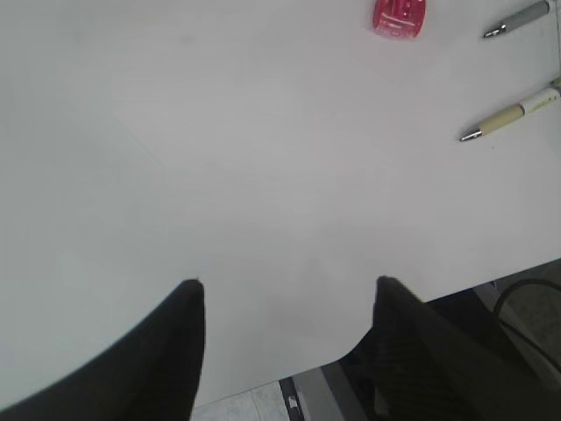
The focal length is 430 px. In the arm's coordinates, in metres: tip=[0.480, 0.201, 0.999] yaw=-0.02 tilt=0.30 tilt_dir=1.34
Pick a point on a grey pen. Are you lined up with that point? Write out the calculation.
Grey pen: at (511, 21)
Spot straight below the gripper: (266, 211)
Error right in the picture ≈ 0.194 m
Error up in the picture ≈ 0.155 m
Picture right, in the arm's axes = (cos(yaw), sin(yaw)) = (cos(-0.02), sin(-0.02)) = (1.000, -0.020)
Picture up, in the arm's axes = (-sin(yaw), cos(yaw)) = (0.020, 1.000)
Move = error right × picture right + error up × picture up = 0.194 × (1.000, -0.020) + 0.155 × (0.020, 1.000) = (0.197, 0.151) m
Goal = tip + move = (0.480, 0.201) + (0.197, 0.151) = (0.677, 0.352) m
Distance to move = √(0.197² + 0.151²) = 0.248 m
Lined up (within 0.02 m)? 0.248 ≥ 0.02, so no
